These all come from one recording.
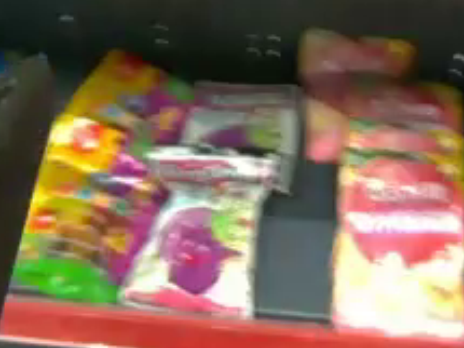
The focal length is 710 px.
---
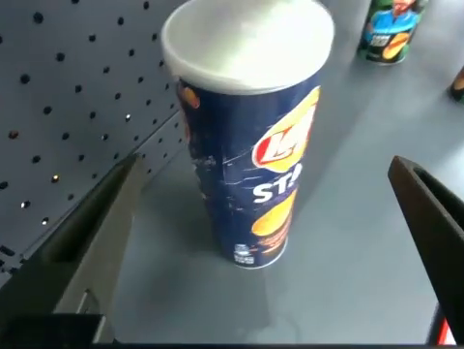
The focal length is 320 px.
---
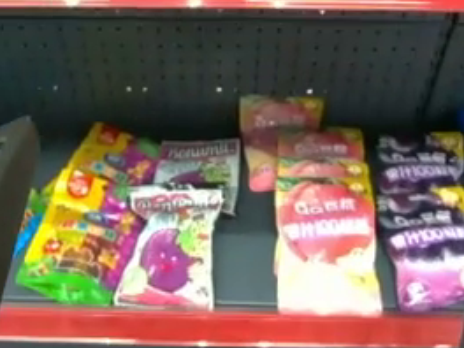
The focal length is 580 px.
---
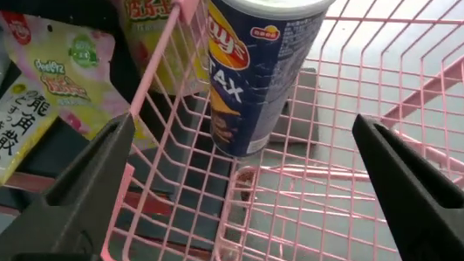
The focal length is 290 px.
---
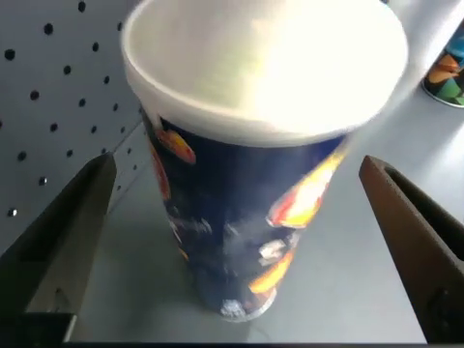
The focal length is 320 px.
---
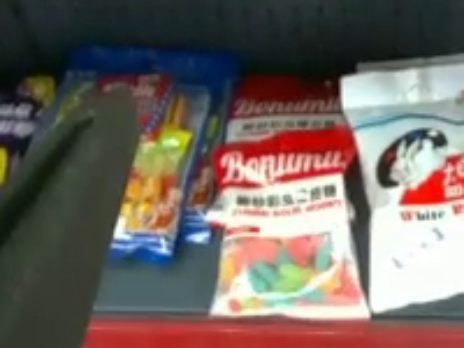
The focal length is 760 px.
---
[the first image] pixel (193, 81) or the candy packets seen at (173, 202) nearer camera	the candy packets seen at (173, 202)
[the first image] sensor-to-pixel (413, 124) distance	0.682 metres
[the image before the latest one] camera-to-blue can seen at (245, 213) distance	0.105 metres
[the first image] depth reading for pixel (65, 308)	0.598 metres
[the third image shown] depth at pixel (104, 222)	0.683 metres
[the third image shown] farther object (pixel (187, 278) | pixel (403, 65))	pixel (403, 65)
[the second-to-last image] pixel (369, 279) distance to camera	0.255 metres
